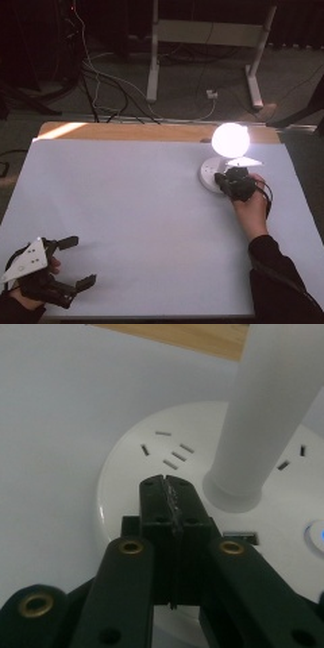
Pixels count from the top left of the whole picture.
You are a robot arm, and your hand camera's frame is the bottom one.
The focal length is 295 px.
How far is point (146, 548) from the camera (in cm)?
7.0
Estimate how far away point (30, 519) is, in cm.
15.3
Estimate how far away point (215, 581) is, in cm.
6.6
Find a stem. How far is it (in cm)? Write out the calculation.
Location: (269, 412)
Opposite edges: (235, 383), (300, 421)
Size in the image = sqrt((300 - 235)^2 + (421 - 383)^2) = 75 px
True size: about 2.1 cm
Distance from the camera = focal length * true size / size in the image = 295 * 2.1 / 75 = 8.3 cm
